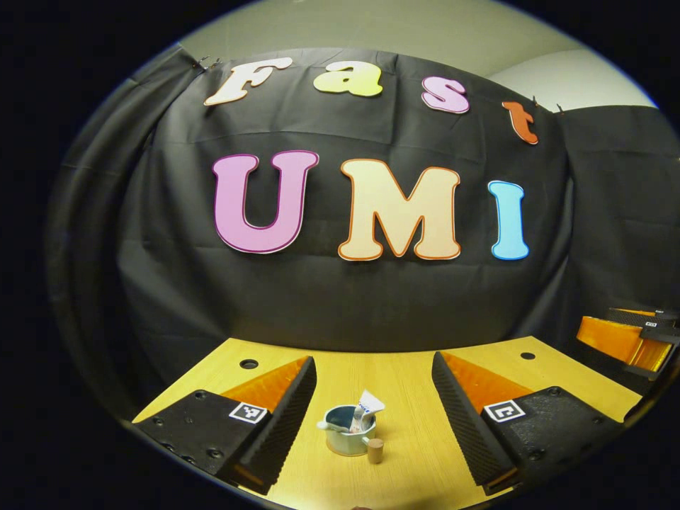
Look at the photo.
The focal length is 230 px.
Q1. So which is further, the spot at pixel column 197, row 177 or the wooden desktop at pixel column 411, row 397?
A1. spot at pixel column 197, row 177

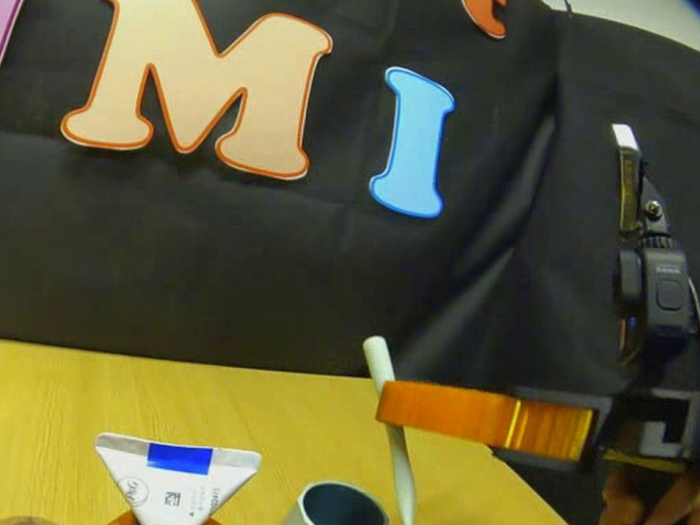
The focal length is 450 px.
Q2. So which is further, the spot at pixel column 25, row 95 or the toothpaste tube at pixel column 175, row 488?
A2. spot at pixel column 25, row 95

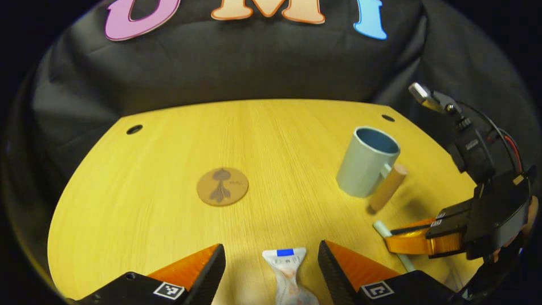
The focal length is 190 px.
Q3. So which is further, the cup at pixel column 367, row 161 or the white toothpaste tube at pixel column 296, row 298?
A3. cup

